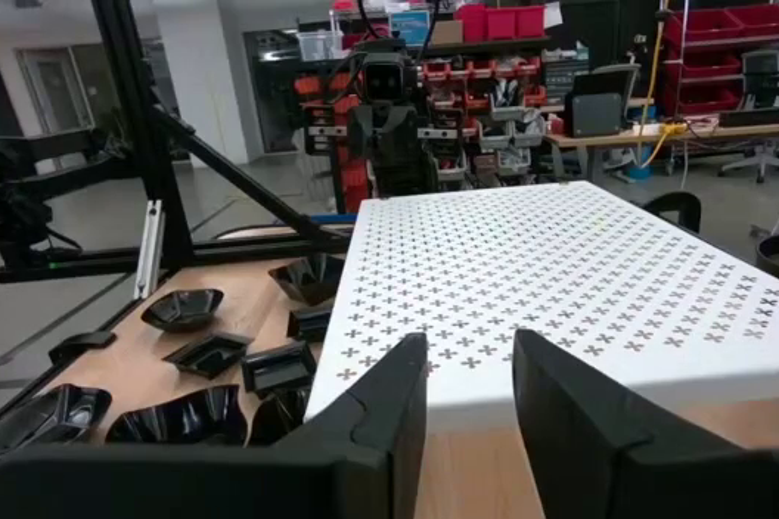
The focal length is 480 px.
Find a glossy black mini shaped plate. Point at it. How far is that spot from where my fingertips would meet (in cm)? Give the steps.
Where the fingertips would meet: pixel (466, 351), depth ≈ 10.9 cm
Glossy black mini shaped plate: pixel (199, 419), depth ≈ 34.6 cm
Forward = object depth - fingertip depth = 34.6 - 10.9 = 23.7 cm
Right of the fingertips ≈ -17.0 cm
Down from the fingertips ≈ 9.0 cm
Total distance = sqrt(forward^2 + right^2 + down^2) = sqrt(23.7^2 + (-17.0)^2 + 9.0^2) = 30.5 cm
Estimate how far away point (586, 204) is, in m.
0.375
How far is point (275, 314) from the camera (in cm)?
55.2
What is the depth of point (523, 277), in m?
0.253
